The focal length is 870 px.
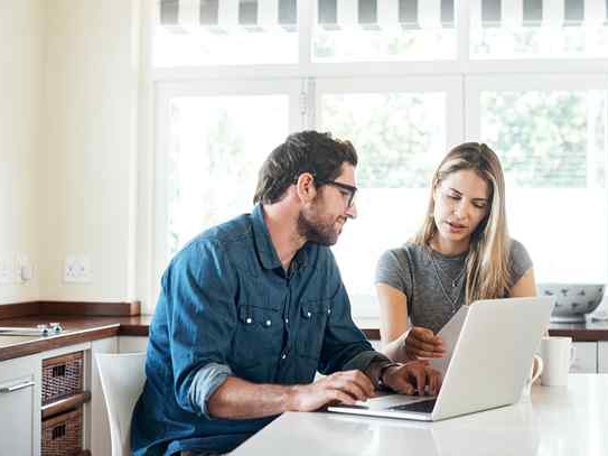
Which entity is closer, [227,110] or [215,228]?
[215,228]

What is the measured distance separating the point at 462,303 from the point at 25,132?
215 cm

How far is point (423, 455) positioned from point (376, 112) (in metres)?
2.70

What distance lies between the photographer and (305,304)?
2.00 metres

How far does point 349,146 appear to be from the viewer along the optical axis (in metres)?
2.04

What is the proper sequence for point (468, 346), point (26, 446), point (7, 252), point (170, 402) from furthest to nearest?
1. point (7, 252)
2. point (26, 446)
3. point (170, 402)
4. point (468, 346)

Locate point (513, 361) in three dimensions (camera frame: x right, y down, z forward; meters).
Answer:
(0.40, 0.25, 1.64)

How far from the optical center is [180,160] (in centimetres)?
394

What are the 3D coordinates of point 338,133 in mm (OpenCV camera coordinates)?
(152, -413, 3825)

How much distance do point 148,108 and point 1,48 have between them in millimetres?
693

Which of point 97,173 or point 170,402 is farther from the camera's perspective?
point 97,173

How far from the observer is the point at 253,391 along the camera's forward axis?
1.66 metres

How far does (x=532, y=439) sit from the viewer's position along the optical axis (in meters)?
1.37

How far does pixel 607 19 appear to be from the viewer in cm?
372

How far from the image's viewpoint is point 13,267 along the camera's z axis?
360 cm

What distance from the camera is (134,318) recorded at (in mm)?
3652

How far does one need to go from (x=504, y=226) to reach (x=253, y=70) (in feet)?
5.82

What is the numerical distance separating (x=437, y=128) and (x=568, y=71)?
60 cm

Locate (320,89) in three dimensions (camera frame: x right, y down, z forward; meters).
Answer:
(0.07, -0.61, 3.83)

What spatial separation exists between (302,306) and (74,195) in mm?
2113

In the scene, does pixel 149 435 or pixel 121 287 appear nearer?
pixel 149 435

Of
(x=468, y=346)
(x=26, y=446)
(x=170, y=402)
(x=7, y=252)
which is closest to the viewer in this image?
(x=468, y=346)

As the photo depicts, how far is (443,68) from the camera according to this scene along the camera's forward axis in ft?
12.3
